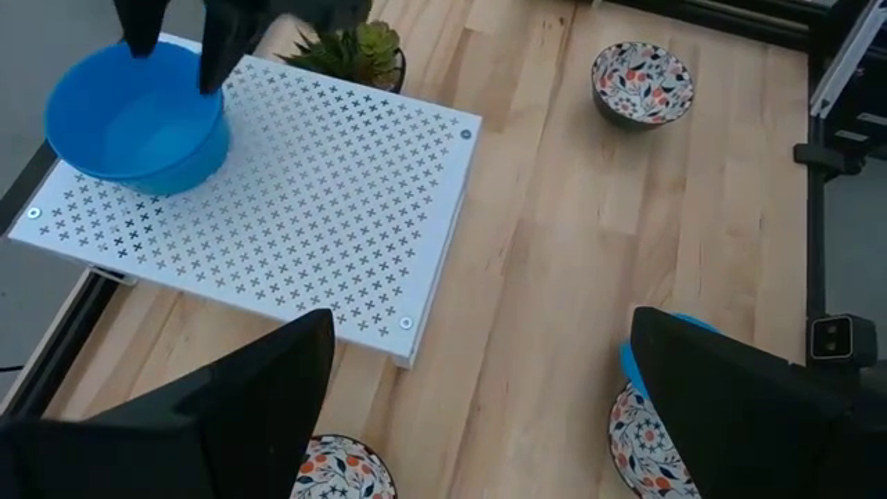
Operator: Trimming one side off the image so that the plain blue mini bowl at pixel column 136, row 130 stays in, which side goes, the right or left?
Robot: Right.
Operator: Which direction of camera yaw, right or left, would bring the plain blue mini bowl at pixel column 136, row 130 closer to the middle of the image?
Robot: Left.
